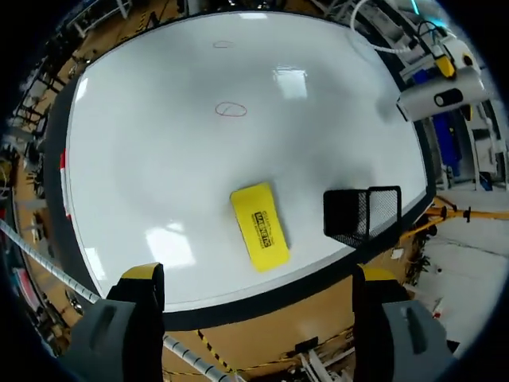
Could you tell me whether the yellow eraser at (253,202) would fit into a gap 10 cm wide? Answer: Yes
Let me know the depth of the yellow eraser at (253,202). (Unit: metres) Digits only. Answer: 0.202
